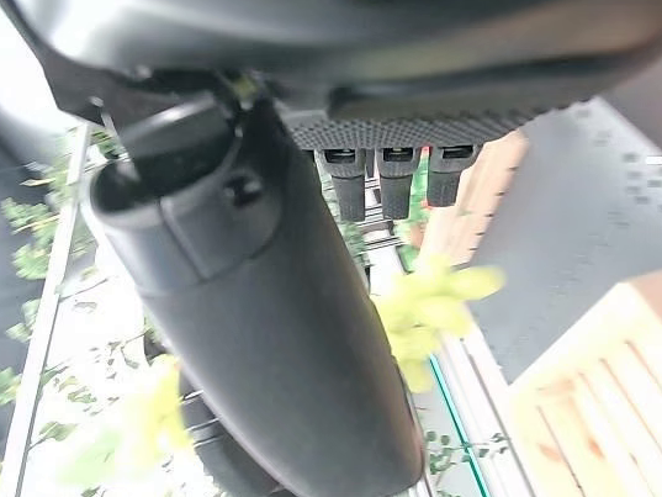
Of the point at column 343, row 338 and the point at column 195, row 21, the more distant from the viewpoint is the point at column 343, row 338.
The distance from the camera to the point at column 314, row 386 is 68 millimetres.
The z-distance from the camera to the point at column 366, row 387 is 75 millimetres.
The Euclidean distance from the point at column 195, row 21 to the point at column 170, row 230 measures 25 millimetres.
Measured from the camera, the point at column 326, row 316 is 64 millimetres away.
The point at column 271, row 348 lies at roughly 62 millimetres from the camera.
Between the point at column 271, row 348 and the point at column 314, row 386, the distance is 12 millimetres.
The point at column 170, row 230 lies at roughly 52 millimetres from the camera.
